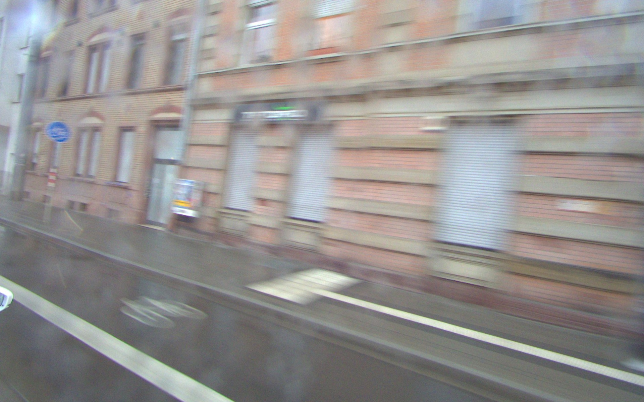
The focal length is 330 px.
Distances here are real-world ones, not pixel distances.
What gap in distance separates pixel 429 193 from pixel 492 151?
1.36 meters

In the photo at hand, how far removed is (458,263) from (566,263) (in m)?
1.65

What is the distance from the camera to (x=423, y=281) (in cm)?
634

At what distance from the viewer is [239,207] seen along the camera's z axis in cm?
949

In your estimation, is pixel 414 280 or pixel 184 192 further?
pixel 184 192

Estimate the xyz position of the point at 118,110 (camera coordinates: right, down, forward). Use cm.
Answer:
(-760, -357, 1229)

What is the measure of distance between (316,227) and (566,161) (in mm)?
5011

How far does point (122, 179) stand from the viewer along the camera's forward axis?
12.2m

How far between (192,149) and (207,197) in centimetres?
163

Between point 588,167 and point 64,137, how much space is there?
1273 centimetres

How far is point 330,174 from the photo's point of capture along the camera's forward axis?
25.3 ft

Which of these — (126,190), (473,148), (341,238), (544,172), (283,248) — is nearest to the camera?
(544,172)

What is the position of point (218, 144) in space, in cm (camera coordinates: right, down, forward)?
(-303, -183, 957)

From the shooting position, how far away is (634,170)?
5062mm

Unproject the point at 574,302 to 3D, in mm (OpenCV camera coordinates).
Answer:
(4024, 1420, 5309)

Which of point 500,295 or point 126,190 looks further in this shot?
point 126,190

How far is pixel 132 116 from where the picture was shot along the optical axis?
1184cm

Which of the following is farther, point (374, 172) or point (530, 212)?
point (374, 172)

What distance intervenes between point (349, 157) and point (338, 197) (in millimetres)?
929

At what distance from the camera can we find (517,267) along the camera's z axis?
5.64m

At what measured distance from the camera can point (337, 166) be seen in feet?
25.1

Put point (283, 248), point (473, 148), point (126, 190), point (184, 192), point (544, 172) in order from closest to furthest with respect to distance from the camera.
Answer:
point (544, 172), point (473, 148), point (283, 248), point (184, 192), point (126, 190)

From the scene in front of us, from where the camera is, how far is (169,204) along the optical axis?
36.0ft
